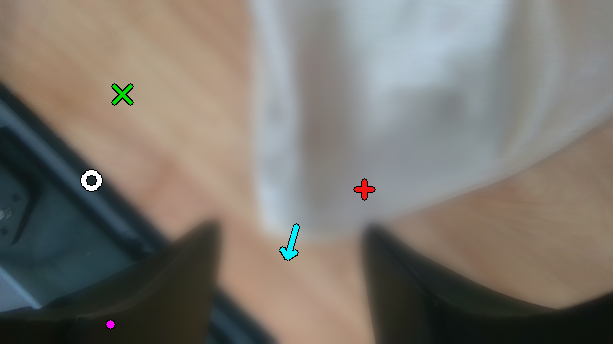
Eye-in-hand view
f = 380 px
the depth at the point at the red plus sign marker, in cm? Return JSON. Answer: {"estimate_cm": 18.6}
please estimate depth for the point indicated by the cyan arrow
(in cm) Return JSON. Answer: {"estimate_cm": 21.5}
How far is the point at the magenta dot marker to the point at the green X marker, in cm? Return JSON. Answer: {"estimate_cm": 18.6}
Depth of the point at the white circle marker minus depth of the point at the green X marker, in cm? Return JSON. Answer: {"estimate_cm": 3.4}
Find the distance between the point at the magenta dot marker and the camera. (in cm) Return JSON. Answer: {"estimate_cm": 6.0}
